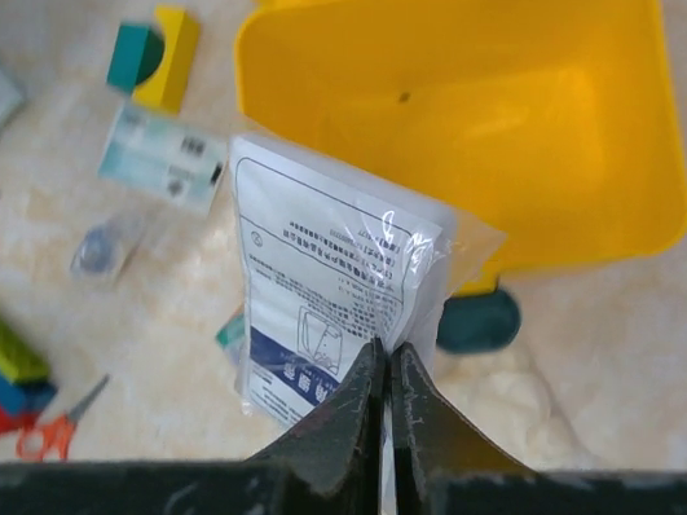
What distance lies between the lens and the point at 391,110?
16.18 inches

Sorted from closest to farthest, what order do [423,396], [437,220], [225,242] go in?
1. [423,396]
2. [437,220]
3. [225,242]

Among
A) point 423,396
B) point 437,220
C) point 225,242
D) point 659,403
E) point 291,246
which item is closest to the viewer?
point 423,396

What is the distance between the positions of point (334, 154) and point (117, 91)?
18.9cm

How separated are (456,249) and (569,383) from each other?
261 millimetres

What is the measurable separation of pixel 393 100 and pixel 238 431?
267 mm

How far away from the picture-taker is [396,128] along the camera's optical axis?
40.9 cm

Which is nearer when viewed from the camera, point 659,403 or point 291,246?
point 291,246

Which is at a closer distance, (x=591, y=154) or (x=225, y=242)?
(x=591, y=154)

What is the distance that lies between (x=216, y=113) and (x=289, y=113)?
10.5 centimetres

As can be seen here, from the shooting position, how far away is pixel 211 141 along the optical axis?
44.2 centimetres

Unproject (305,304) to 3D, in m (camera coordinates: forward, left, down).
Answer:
(0.173, 0.011, 0.015)

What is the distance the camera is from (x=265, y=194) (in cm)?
16.7

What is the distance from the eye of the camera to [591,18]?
320mm

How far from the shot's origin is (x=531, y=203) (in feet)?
1.240

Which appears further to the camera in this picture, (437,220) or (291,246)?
(291,246)

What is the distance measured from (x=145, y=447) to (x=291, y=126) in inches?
10.33

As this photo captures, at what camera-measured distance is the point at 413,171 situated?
402mm

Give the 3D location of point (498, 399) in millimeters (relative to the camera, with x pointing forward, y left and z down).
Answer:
(370, -106, 97)

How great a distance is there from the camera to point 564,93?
0.382 meters

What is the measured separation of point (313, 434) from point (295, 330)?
0.313 feet

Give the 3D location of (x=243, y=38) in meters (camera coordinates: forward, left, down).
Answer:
(0.309, 0.052, -0.117)

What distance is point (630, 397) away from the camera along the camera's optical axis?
351 mm
